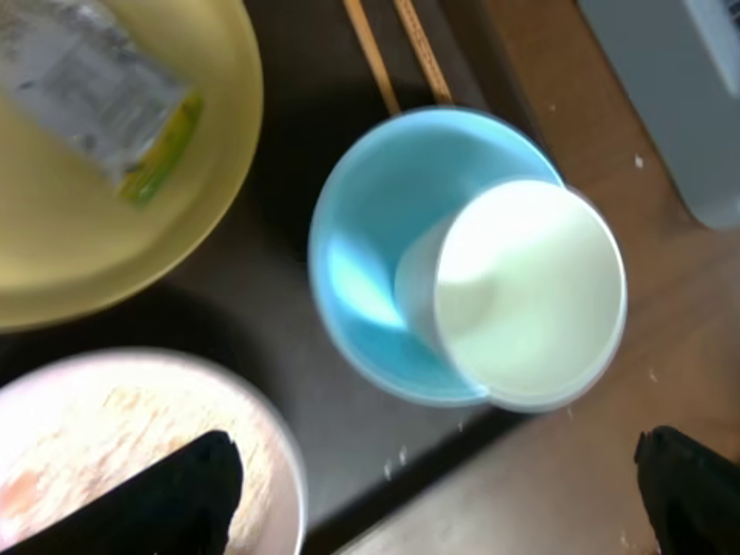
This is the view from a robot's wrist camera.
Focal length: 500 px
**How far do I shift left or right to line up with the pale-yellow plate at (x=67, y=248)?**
5.7in to the left.

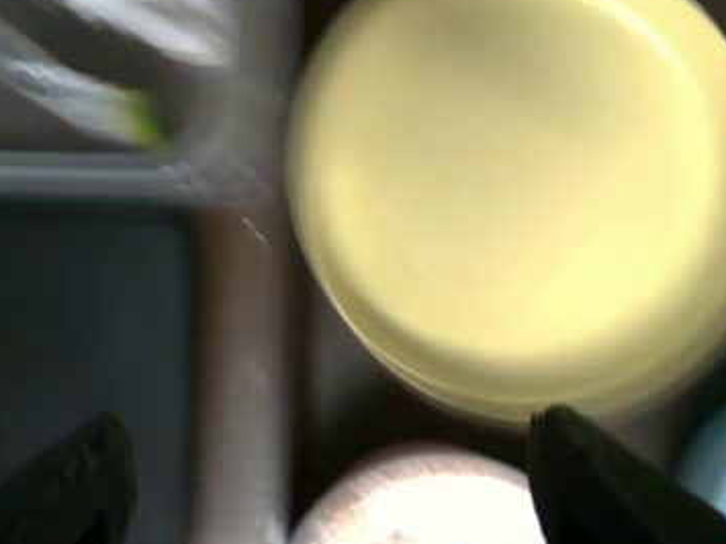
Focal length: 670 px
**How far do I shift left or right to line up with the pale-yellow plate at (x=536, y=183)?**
3.4in to the right.

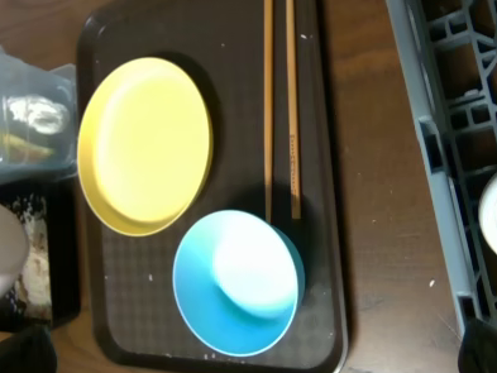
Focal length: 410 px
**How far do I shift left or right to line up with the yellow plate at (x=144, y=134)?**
4.5in to the left.

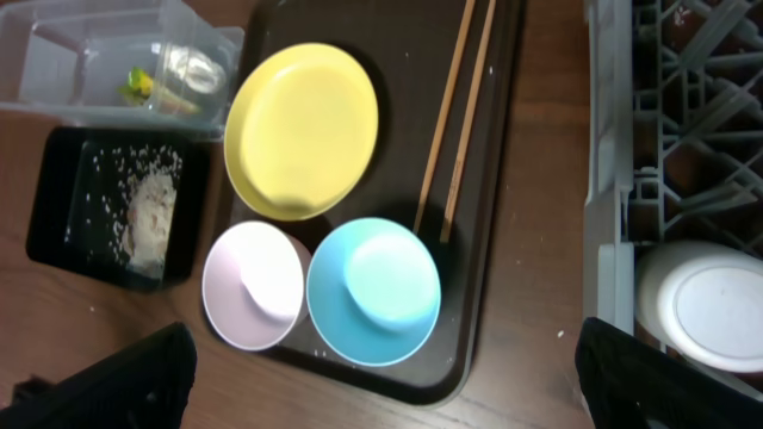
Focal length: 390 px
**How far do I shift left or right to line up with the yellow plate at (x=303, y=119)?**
3.2in to the left.

